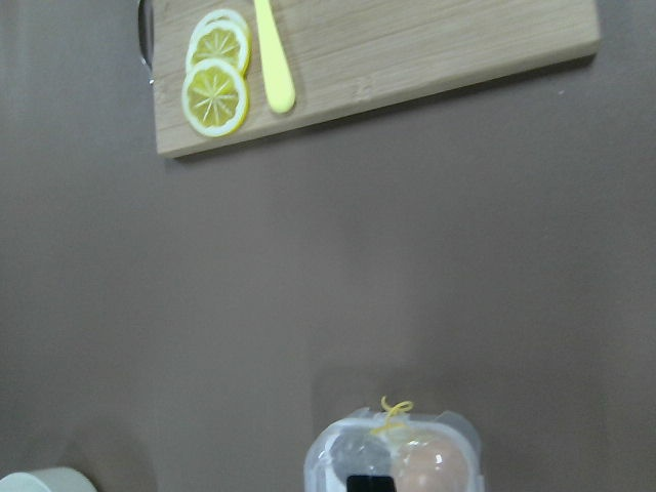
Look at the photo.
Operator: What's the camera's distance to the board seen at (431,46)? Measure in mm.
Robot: I'd say 310 mm.
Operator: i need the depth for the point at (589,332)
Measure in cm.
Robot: Roughly 28.3 cm from the viewpoint.
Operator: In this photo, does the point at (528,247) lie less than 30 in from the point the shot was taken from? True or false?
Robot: True.
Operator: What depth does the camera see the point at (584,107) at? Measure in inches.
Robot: The depth is 11.3 in.
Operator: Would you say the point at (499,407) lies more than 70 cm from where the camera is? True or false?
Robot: False.
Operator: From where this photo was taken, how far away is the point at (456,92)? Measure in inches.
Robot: Approximately 12.6 in.
